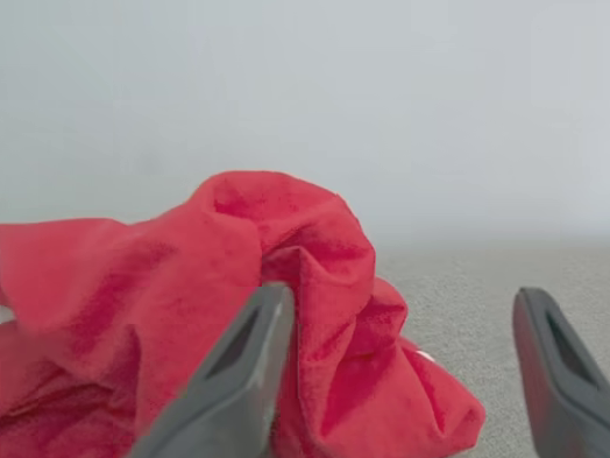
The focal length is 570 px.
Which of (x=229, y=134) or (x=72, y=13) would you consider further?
(x=229, y=134)

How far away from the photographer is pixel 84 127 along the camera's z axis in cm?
41.7

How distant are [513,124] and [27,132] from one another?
40.9 cm

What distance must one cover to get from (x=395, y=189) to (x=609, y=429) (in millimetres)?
479

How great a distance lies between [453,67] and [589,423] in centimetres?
45.9

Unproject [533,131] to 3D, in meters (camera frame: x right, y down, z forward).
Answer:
(0.231, -0.102, 0.556)

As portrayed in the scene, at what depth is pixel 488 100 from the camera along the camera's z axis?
51.7 centimetres

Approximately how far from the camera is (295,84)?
45.0 centimetres

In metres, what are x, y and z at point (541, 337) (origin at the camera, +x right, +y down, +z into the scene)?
(0.037, 0.017, 0.084)

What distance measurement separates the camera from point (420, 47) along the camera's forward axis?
0.47m

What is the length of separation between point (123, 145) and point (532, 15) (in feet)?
1.16

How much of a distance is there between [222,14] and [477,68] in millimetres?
225

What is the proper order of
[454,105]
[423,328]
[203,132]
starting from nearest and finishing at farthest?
[423,328]
[203,132]
[454,105]

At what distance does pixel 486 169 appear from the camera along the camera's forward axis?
563 mm

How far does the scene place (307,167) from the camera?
19.39 inches

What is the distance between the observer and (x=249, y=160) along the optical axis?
471 millimetres

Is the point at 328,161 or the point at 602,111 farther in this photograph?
the point at 602,111

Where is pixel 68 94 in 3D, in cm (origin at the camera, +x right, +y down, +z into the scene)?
(-15.2, -8.6, 40.3)

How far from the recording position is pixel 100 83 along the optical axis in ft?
1.33

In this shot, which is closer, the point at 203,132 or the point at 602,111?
the point at 203,132

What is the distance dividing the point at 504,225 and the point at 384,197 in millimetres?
166

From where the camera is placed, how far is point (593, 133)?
585 millimetres

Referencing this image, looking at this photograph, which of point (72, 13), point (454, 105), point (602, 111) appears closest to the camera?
point (72, 13)
